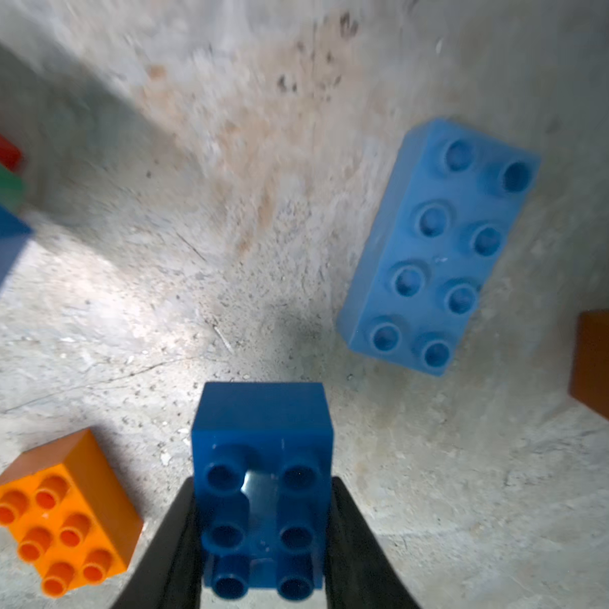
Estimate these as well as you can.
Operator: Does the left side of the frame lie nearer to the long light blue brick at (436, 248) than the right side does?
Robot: no
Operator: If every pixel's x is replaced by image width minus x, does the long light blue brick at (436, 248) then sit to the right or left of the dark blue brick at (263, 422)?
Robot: left
